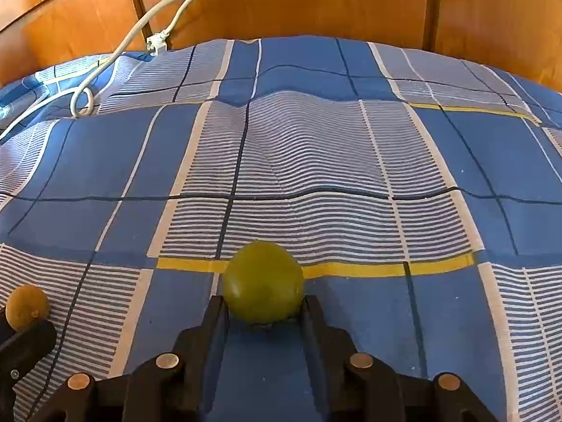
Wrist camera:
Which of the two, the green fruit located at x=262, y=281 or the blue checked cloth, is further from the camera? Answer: the blue checked cloth
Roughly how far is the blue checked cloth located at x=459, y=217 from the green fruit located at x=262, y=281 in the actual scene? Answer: around 113mm
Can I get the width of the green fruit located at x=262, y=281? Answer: around 32mm
